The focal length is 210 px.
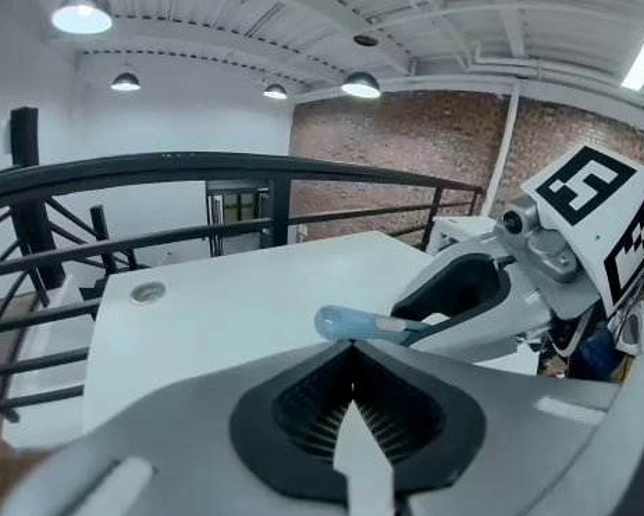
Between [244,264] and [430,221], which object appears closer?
[244,264]

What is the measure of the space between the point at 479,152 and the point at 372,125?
226.5 centimetres

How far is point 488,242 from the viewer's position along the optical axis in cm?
14.0

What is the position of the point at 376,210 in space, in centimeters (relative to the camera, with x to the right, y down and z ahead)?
(32.5, -28.6, 121.6)

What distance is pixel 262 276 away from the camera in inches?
17.69

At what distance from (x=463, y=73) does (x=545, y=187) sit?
13.260ft

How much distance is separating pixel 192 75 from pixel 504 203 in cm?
679.6

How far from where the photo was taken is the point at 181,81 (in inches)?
138.79

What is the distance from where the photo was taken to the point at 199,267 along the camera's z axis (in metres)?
0.445

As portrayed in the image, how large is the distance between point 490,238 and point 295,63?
5.182 metres

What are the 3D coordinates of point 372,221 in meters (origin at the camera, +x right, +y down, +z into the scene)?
(1.070, -0.777, 4.373)

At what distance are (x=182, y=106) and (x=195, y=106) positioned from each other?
30.2 centimetres

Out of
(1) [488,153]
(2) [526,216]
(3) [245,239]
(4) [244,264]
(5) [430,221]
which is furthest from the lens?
(3) [245,239]

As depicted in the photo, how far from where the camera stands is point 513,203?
104 mm

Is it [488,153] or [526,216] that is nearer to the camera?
[526,216]

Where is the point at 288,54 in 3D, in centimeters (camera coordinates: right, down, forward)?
(-81.8, -403.2, 316.8)

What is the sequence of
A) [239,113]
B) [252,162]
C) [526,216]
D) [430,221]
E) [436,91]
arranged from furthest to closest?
[239,113] > [436,91] > [430,221] > [252,162] > [526,216]

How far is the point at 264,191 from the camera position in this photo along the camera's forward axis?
23.638 ft

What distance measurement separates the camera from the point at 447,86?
2359mm

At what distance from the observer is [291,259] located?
0.525m

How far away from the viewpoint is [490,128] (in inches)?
83.19

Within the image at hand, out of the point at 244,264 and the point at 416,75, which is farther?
the point at 416,75

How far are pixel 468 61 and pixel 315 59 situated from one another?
126.37 inches
